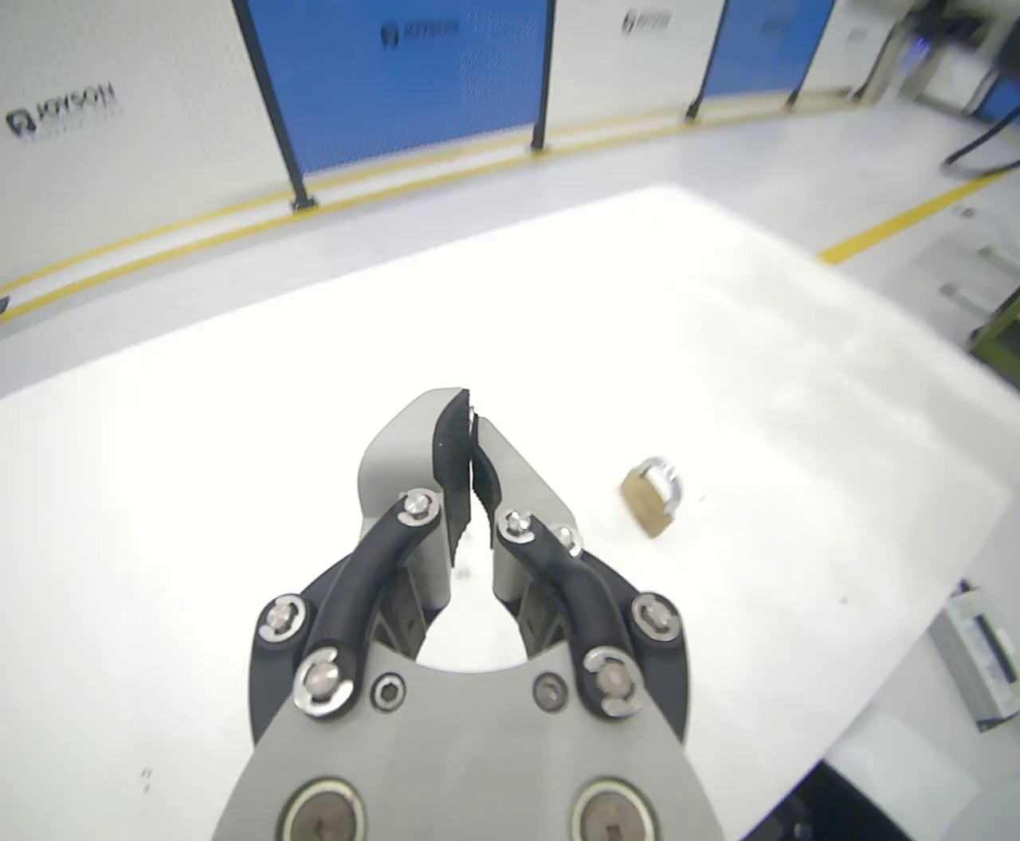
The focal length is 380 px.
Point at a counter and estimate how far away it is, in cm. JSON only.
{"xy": [239, 399], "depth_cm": 36.4}
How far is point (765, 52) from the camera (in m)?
2.582
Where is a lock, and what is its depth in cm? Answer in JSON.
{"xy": [652, 497], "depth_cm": 26.2}
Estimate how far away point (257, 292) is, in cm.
144.1
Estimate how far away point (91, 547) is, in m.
0.275
